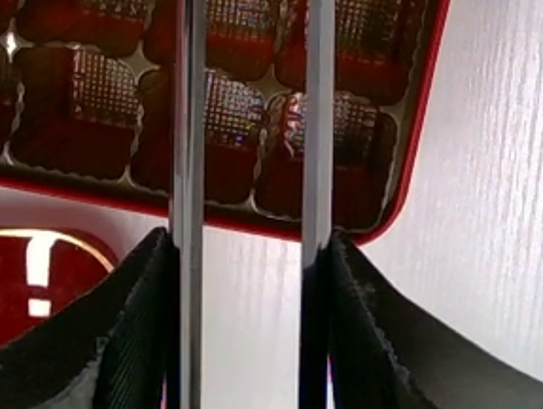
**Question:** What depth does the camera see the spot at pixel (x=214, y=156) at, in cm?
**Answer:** 27.2

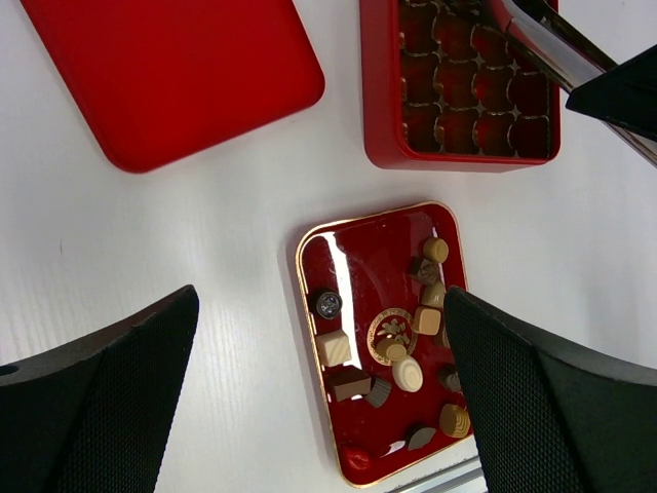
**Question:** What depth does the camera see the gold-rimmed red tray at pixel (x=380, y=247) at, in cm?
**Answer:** 37.7

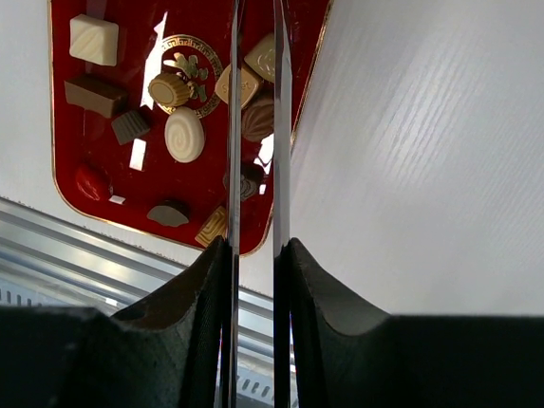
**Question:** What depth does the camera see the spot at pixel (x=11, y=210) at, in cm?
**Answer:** 31.9

